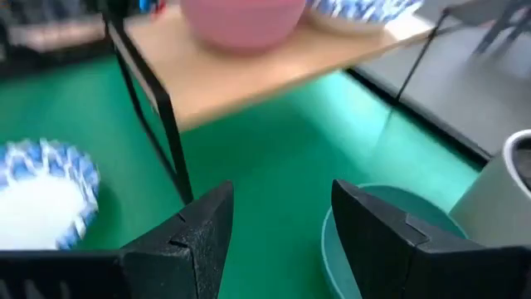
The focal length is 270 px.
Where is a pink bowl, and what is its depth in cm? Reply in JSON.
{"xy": [242, 25], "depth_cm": 25.4}
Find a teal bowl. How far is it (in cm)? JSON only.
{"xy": [397, 196], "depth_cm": 29.5}
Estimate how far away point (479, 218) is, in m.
0.27
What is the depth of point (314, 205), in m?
0.36
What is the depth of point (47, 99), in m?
0.45
